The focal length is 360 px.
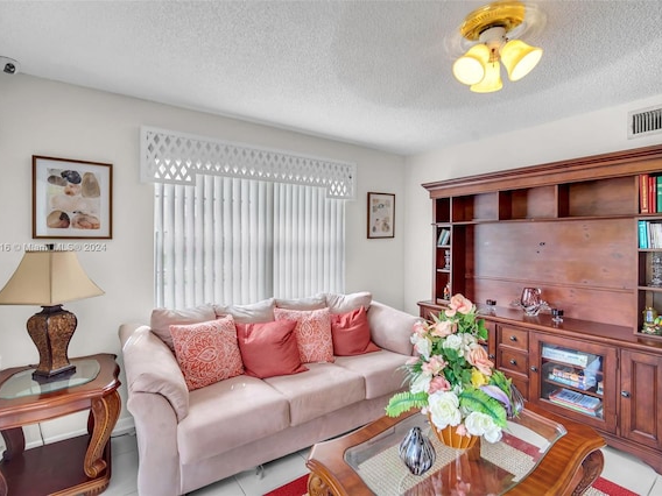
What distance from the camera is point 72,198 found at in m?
2.44

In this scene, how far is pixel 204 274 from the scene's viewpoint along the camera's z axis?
298 cm

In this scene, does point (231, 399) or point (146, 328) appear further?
point (146, 328)

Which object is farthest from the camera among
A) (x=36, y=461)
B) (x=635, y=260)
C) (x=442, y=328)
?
(x=635, y=260)

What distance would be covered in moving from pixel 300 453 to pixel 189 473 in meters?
0.76

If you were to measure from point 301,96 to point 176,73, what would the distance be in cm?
82

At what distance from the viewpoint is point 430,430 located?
1.80 m

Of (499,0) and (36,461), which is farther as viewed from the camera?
(36,461)

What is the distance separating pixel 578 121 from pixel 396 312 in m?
2.17

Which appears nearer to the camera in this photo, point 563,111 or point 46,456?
point 46,456

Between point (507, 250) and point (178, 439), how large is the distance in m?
3.07

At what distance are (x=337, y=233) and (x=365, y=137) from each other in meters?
1.01

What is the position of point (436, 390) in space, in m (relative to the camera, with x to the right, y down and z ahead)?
(0.43, 0.59, 1.49)

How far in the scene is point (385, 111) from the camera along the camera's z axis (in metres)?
2.88

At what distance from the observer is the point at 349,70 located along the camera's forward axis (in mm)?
2196

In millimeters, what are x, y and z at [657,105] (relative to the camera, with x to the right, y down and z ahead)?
(2288, -1000, 2549)

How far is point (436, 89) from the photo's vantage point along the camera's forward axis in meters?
2.45

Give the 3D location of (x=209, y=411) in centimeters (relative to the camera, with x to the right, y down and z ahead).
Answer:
(-66, 89, 197)

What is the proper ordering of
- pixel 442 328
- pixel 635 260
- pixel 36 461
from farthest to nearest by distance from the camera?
pixel 635 260
pixel 36 461
pixel 442 328

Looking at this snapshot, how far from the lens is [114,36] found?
185 centimetres

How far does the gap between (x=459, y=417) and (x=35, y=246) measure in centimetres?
267

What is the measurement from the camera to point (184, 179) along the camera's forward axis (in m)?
2.84

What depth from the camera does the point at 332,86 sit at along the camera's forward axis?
243 cm
